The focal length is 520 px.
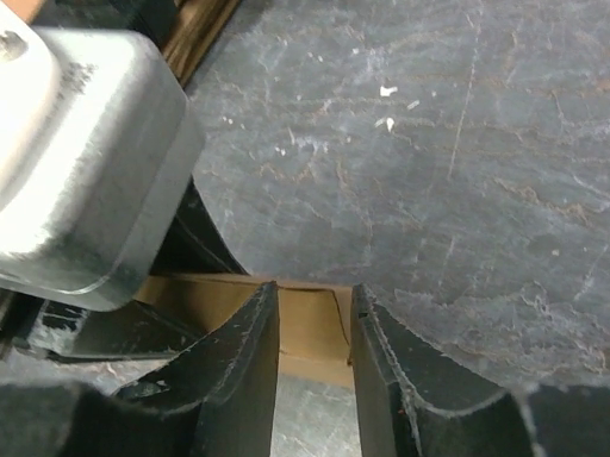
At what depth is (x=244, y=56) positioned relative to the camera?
15.58 inches

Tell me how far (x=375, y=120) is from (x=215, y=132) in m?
0.126

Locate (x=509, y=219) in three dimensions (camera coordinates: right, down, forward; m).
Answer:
(0.099, -0.004, 0.246)

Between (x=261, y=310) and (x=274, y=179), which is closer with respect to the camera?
(x=261, y=310)

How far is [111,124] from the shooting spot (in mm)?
76

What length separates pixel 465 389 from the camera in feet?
0.238

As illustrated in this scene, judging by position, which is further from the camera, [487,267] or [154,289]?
[487,267]

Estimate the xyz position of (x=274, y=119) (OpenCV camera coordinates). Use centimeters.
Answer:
(-2.0, -7.4, 35.2)

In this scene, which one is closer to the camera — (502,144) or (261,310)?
(261,310)

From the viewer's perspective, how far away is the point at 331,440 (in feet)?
0.793

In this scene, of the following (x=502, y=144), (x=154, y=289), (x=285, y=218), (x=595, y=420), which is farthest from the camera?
(x=285, y=218)

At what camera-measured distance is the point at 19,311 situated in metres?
0.129

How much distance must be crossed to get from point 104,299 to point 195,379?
0.020m

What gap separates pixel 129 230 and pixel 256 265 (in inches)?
8.88

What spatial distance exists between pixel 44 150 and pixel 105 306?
0.028 metres

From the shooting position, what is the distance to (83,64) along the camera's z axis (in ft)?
0.266

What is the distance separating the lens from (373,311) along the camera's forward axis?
4.52 inches

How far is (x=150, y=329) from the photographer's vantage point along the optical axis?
0.558 ft

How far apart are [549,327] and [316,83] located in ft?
0.702

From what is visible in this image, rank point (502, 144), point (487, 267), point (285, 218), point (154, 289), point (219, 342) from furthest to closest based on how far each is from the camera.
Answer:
1. point (285, 218)
2. point (502, 144)
3. point (487, 267)
4. point (154, 289)
5. point (219, 342)

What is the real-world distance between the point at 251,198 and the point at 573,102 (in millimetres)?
191

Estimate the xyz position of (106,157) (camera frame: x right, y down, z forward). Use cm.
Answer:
(-2.9, -1.0, 7.5)

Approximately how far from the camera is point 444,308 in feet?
0.797
